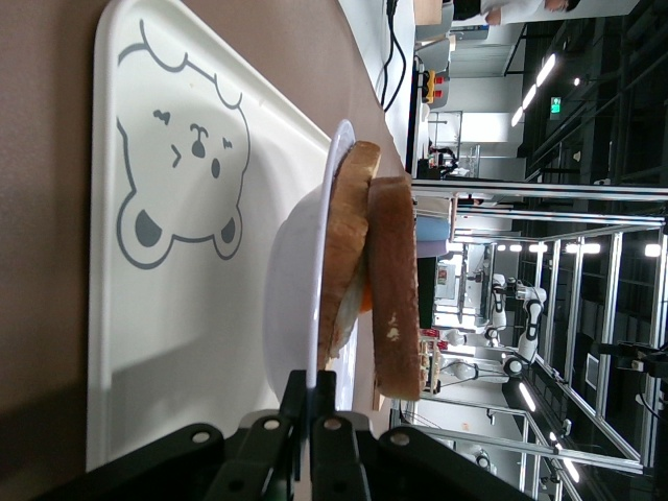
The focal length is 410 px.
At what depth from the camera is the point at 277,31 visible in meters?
0.292

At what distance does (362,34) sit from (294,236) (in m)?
0.529

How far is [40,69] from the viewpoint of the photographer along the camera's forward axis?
0.125 meters

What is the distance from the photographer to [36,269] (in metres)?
0.128

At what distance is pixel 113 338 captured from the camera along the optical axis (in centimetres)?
15.9

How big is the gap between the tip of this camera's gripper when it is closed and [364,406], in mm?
738

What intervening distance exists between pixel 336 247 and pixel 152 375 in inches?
4.13

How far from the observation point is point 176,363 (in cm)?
20.0

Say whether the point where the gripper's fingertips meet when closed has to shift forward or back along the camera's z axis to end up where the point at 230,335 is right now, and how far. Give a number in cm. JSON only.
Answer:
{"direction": "forward", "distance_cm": 8.7}

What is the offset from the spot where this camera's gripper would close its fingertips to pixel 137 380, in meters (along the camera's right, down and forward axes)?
(-0.076, -0.008, 0.009)

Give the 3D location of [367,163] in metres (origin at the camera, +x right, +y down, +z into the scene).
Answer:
(0.014, -0.042, 0.187)

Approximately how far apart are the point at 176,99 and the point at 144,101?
0.022 m

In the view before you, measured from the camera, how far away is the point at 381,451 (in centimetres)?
10.9

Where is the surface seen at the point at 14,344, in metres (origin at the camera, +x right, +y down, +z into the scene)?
(-0.099, 0.028, 0.123)

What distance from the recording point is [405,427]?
117 mm

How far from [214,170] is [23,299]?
0.386 feet

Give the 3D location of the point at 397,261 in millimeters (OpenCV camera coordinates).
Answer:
(23, 2, 157)

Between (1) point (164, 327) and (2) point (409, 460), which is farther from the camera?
(1) point (164, 327)

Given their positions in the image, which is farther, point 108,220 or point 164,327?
point 164,327

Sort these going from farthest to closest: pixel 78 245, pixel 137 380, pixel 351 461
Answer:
1. pixel 137 380
2. pixel 78 245
3. pixel 351 461

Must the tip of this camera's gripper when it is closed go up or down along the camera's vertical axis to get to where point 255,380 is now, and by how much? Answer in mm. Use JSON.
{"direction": "down", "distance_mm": 29}

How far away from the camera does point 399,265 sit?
15.6 cm

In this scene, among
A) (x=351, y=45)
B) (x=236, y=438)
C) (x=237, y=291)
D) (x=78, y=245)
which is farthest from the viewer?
(x=351, y=45)

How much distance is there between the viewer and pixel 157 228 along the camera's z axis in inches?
7.04

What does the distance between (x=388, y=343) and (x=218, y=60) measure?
170 millimetres

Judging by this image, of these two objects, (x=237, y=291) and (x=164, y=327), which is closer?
(x=164, y=327)

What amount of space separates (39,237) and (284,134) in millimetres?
212
